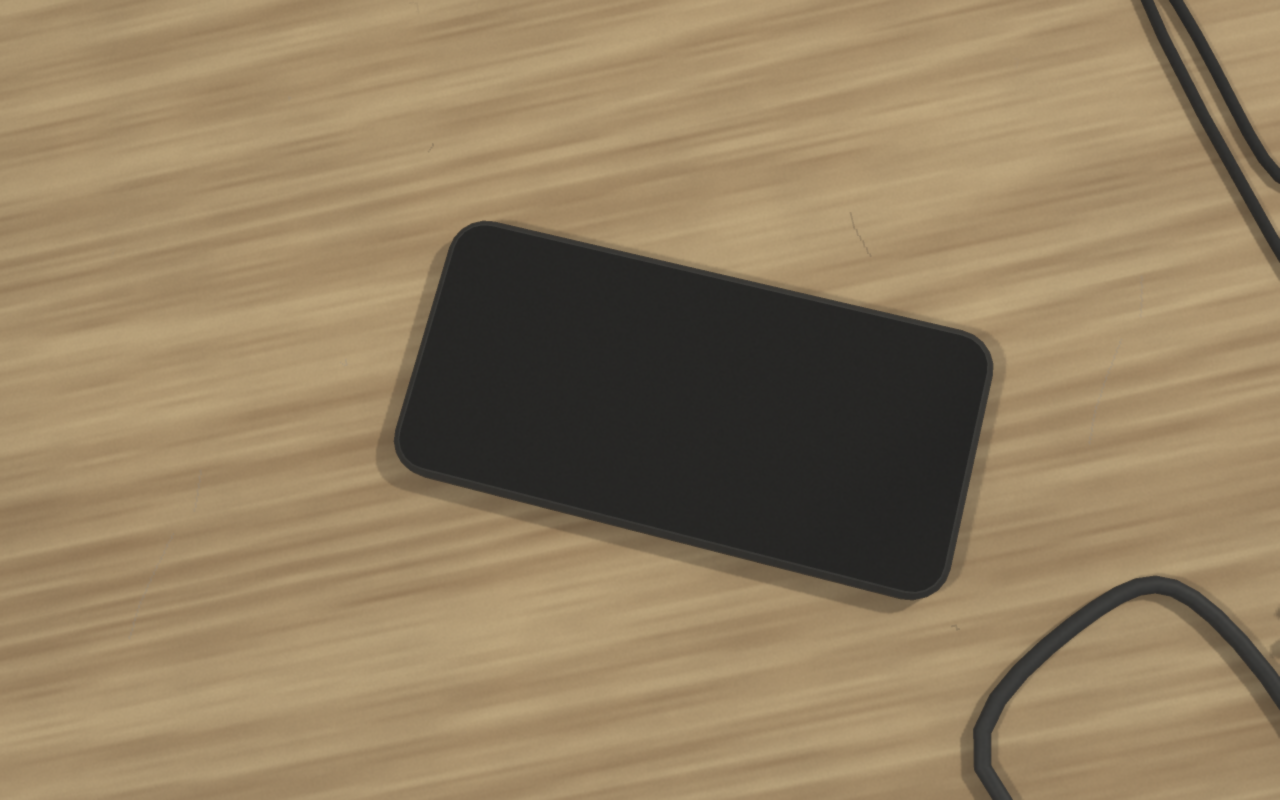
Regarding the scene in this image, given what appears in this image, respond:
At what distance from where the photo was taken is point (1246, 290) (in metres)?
0.369

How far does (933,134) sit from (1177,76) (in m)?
0.071

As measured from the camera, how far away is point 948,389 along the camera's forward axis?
1.182ft

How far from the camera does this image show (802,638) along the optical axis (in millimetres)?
358

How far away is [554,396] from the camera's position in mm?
367

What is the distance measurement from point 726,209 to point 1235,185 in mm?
144

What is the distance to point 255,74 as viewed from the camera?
400 mm

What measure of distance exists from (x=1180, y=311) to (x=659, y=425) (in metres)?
0.149

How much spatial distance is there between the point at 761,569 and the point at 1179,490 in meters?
0.116

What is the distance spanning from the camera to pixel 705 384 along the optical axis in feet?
1.197

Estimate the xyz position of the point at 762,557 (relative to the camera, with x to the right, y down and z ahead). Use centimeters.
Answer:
(3.3, 4.2, 35.5)

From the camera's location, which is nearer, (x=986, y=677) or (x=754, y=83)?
(x=986, y=677)

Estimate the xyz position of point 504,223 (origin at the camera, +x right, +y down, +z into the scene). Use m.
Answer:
(-0.040, -0.052, 0.386)

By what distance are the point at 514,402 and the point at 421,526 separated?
0.044m

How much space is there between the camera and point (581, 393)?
367mm

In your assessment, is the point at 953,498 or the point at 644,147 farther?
the point at 644,147

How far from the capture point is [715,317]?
36.8cm

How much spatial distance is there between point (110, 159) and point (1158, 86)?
0.310 metres

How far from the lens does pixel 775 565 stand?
35.6 cm

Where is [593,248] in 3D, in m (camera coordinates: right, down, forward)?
(-0.013, -0.043, 0.375)
